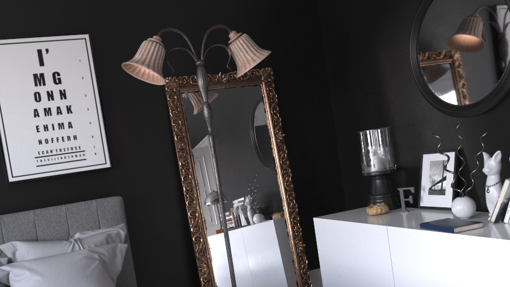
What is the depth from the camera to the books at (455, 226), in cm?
283.4
